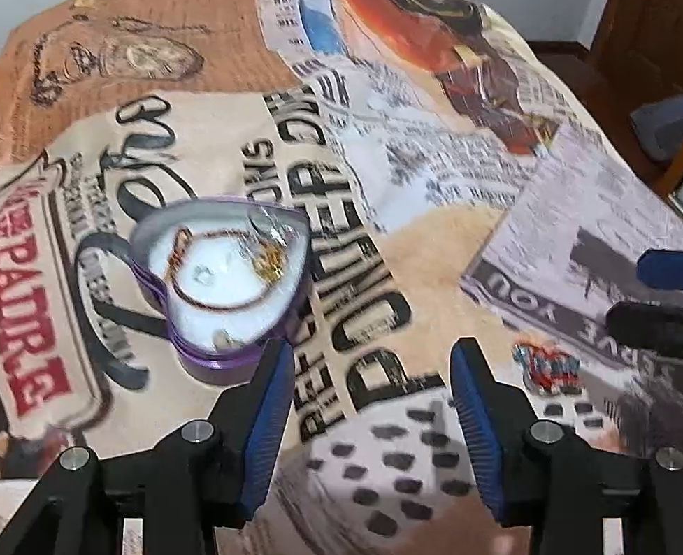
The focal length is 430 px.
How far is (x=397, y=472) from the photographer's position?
0.15 m

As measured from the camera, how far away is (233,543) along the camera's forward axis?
0.486 ft

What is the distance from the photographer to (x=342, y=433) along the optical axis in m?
0.17

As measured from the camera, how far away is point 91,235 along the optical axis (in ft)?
0.78

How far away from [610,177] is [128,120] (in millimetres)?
441

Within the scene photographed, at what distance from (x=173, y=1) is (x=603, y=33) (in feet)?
6.65

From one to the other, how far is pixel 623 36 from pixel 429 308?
2126 millimetres

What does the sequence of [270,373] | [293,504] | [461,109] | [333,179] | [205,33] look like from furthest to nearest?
[205,33] > [461,109] > [333,179] > [293,504] > [270,373]

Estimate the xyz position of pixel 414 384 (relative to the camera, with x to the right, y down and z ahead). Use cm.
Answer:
(3.1, 4.6, 17.7)

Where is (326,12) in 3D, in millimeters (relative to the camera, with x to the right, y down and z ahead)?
(-30, -399, 561)

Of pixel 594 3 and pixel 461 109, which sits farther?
pixel 594 3

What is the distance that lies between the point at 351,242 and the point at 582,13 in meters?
2.23

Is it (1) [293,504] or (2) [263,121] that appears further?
(2) [263,121]

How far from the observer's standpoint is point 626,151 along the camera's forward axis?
132.7cm

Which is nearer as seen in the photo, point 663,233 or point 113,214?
point 113,214

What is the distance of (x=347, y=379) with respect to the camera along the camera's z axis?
7.25 inches

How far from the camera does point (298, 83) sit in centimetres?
38.7

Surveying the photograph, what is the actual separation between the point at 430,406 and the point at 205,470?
0.12 metres

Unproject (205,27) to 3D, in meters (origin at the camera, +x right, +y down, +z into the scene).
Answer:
(-0.198, -0.345, 0.509)

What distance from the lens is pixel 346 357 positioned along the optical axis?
0.19 metres

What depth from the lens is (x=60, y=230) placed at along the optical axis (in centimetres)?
23.4

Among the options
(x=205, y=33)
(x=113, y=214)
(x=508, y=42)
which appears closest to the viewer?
(x=113, y=214)

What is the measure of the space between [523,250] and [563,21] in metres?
2.09
